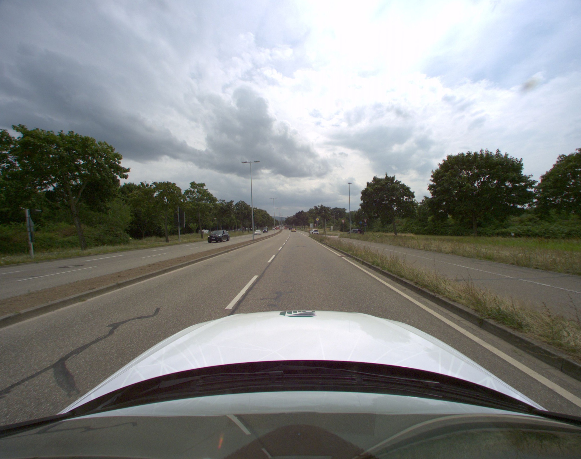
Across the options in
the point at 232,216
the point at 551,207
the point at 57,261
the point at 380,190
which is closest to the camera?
the point at 57,261

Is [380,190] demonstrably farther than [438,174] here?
Yes

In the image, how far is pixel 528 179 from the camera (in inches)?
1047

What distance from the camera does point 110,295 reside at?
5210 mm

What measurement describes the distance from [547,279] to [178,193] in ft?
110

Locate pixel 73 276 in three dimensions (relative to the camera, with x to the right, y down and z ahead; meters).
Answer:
(-8.10, 1.74, 7.96)

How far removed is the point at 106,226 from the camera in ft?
98.4

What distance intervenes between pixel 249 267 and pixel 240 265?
0.83 meters

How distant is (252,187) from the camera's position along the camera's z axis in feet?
93.2

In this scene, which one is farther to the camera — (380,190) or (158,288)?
(380,190)

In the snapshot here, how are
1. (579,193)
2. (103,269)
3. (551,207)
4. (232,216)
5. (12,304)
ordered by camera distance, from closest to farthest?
(12,304), (103,269), (579,193), (551,207), (232,216)

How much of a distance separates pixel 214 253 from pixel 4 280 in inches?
302

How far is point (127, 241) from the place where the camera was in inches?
1213

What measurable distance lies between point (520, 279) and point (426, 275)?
7.30 ft

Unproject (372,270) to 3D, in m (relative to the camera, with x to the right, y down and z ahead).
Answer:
(2.83, 1.50, 7.88)

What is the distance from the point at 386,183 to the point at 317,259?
31.9 metres

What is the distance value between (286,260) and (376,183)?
117ft

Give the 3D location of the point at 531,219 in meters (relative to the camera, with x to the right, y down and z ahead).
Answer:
(55.18, -1.90, 50.71)

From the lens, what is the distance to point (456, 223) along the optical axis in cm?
6212

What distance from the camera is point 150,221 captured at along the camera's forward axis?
58.4 meters

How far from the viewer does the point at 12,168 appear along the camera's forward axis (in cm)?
1668

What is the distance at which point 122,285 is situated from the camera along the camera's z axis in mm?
5868

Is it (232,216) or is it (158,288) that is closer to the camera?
(158,288)
